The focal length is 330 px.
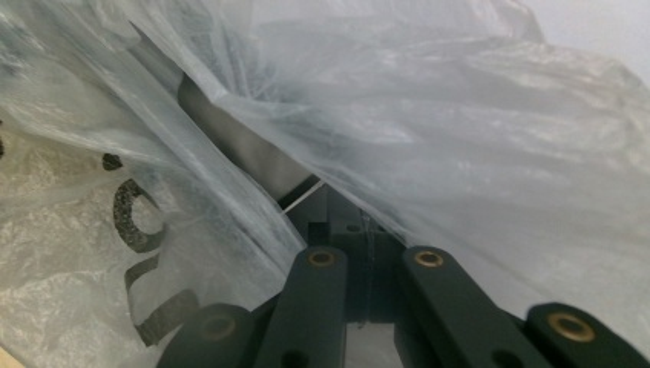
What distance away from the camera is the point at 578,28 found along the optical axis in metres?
0.198

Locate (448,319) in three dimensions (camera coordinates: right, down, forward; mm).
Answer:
(20, 22, 54)

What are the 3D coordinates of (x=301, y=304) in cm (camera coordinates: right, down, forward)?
(-0.4, 2.1, 5.8)

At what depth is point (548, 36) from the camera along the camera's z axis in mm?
195

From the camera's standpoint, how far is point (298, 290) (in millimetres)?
62

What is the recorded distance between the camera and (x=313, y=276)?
66 millimetres

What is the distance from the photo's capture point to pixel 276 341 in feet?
0.165

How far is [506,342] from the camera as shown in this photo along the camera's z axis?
4.9 cm

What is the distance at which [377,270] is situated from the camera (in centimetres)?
8.1

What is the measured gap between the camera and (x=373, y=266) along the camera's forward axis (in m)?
0.081

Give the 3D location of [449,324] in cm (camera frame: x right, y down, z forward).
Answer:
(2.0, 2.3, 5.3)

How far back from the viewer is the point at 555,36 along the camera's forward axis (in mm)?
195
